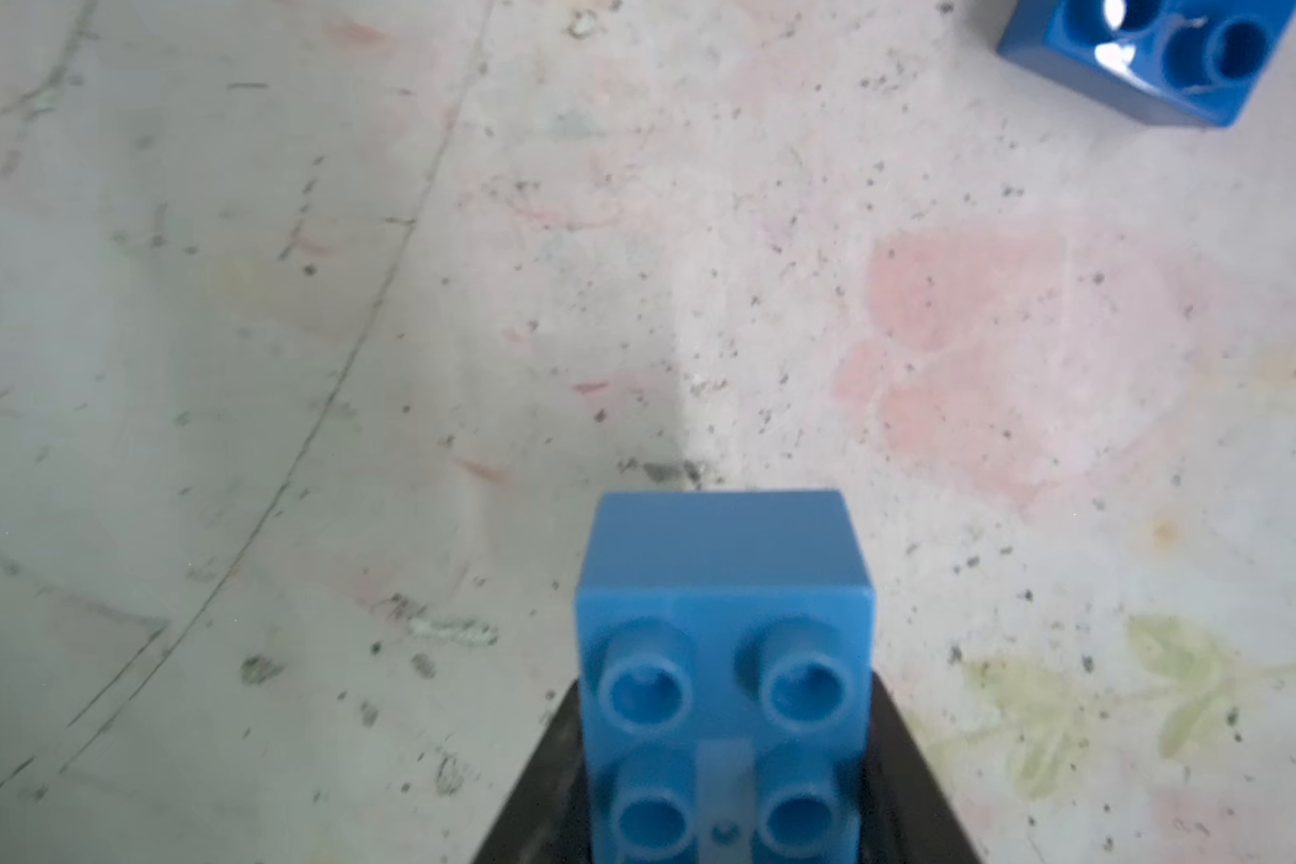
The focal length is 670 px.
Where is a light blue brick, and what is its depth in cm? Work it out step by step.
Pixel: (727, 602)
Edge pixels: (582, 721), (867, 721)
Size in the image = 867 - 582 = 285 px
Actual size ≈ 3.1 cm
Depth = focal length * actual size / size in the image = 670 * 3.1 / 285 = 7.3 cm
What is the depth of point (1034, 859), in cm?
16.3
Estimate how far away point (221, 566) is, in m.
0.151
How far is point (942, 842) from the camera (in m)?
0.065
